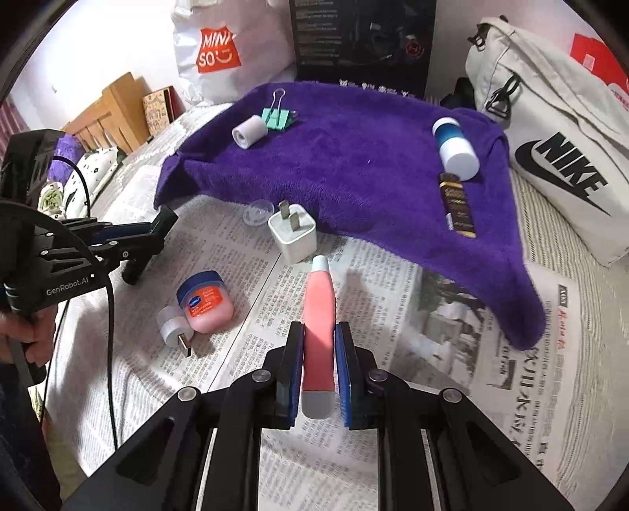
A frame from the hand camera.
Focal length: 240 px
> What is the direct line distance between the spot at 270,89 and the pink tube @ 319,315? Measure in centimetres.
33.6
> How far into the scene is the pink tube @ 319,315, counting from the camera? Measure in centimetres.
11.9
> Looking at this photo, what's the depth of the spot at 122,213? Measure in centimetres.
22.5
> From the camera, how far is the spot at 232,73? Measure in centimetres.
27.0
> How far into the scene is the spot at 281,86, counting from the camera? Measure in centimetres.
27.7
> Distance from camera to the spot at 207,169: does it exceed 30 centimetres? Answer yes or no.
No
